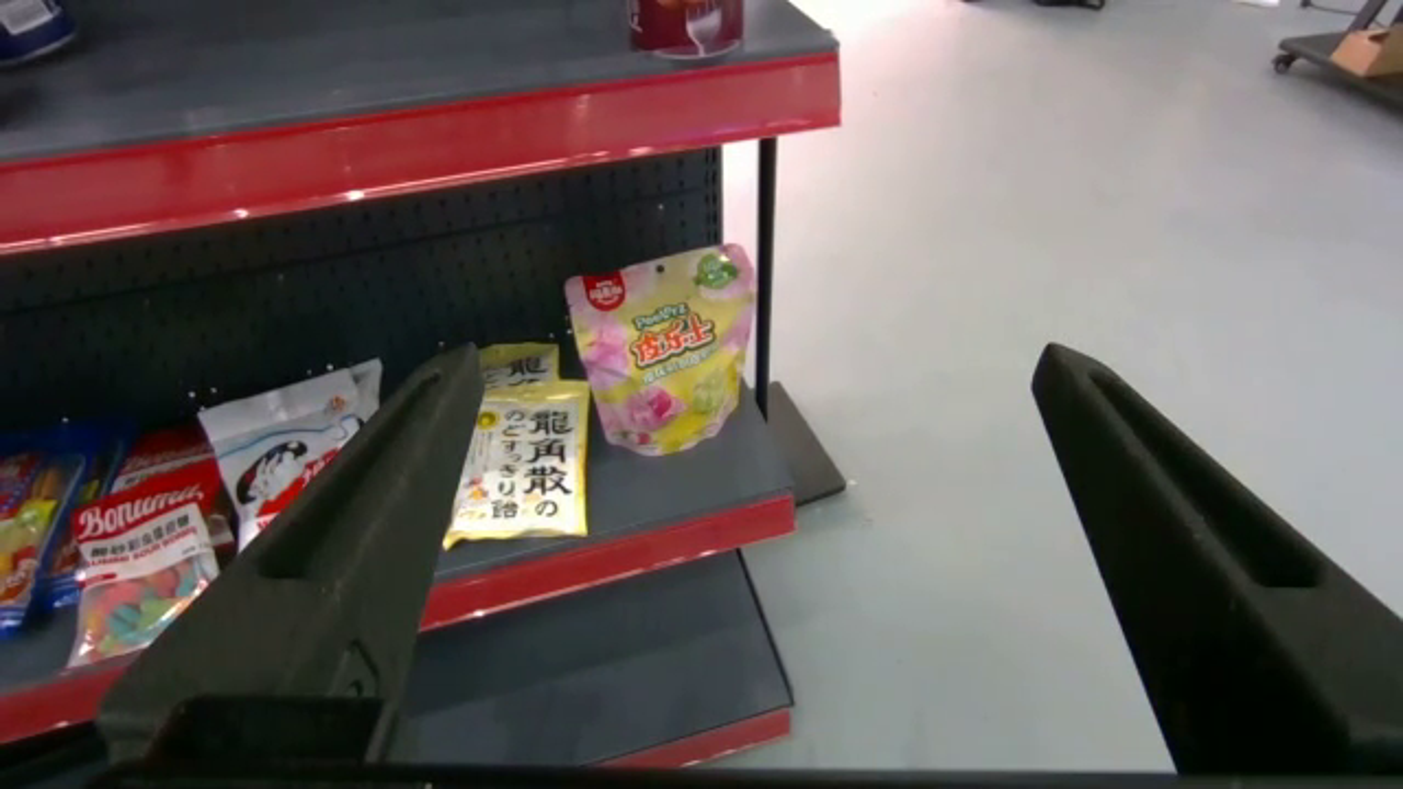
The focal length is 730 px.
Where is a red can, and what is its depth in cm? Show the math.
Location: (680, 36)
Edge pixels: (632, 29), (742, 29)
Apparent size = 742 − 632 = 110 px
Real size ≈ 6.0 cm
Depth = focal length × real size / apparent size = 730 × 6.0 / 110 = 39.8 cm
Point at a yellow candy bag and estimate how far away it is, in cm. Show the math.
Location: (660, 314)
Edge pixels: (587, 373), (748, 337)
Apparent size = √((748 − 587)² + (373 − 337)²) = 165 px
Real size ≈ 15.8 cm
Depth = focal length × real size / apparent size = 730 × 15.8 / 165 = 69.9 cm
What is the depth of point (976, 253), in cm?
199.9
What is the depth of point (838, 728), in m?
1.108
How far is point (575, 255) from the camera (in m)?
0.825
